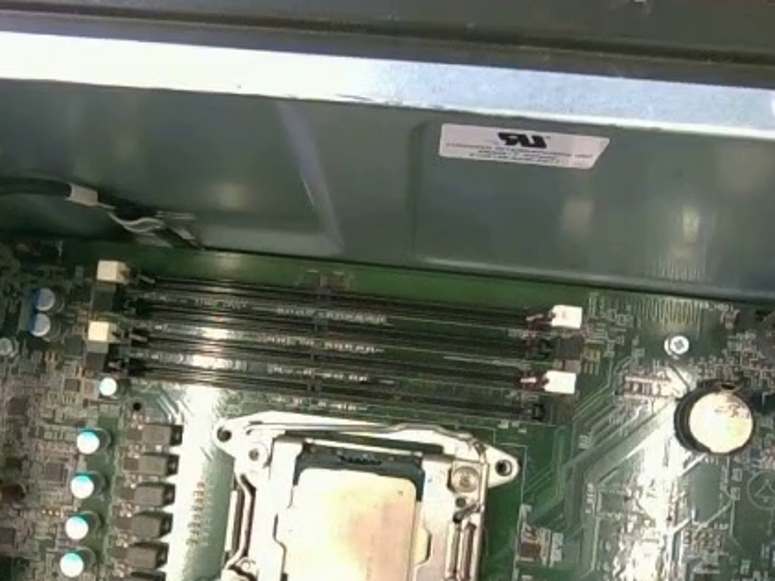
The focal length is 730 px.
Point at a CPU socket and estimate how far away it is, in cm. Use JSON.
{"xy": [354, 515], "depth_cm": 23.9}
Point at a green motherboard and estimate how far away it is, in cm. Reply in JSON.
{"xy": [615, 519], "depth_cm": 24.1}
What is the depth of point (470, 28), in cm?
9.9
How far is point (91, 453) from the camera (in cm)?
25.3
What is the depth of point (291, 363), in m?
0.25
